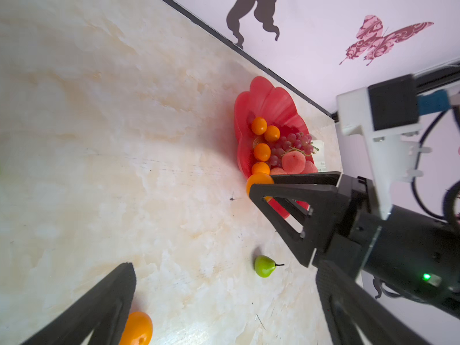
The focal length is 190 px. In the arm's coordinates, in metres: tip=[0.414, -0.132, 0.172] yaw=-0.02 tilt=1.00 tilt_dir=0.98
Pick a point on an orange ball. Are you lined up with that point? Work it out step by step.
Orange ball: at (272, 134)
Spot straight below the gripper: (127, 252)
Offset right in the picture ~ 0.239 m
Offset up in the picture ~ 0.196 m
Picture right, in the arm's axes = (cos(yaw), sin(yaw)) = (cos(-0.02), sin(-0.02)) = (1.000, -0.020)
Picture up, in the arm's axes = (-sin(yaw), cos(yaw)) = (0.020, 1.000)
Move = offset right * picture right + offset up * picture up = 0.239 * (1.000, -0.020) + 0.196 * (0.020, 1.000) = (0.243, 0.191) m
Goal = tip + move = (0.414, -0.132) + (0.243, 0.191) = (0.657, 0.059) m
Length of the move = sqrt(0.243**2 + 0.191**2) = 0.309 m
Lined up (within 0.02 m)? 0.309 >= 0.02, so no
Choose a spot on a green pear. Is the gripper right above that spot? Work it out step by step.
Green pear: at (264, 265)
Spot straight below the gripper: (127, 252)
Offset right in the picture ~ 0.206 m
Offset up in the picture ~ -0.029 m
Picture right, in the arm's axes = (cos(yaw), sin(yaw)) = (cos(-0.02), sin(-0.02)) = (1.000, -0.020)
Picture up, in the arm's axes = (-sin(yaw), cos(yaw)) = (0.020, 1.000)
Move = offset right * picture right + offset up * picture up = 0.206 * (1.000, -0.020) + (-0.029) * (0.020, 1.000) = (0.205, -0.033) m
Goal = tip + move = (0.414, -0.132) + (0.205, -0.033) = (0.619, -0.165) m
Length of the move = sqrt(0.205**2 + (-0.033)**2) = 0.208 m
Lined up (within 0.02 m)? 0.208 >= 0.02, so no
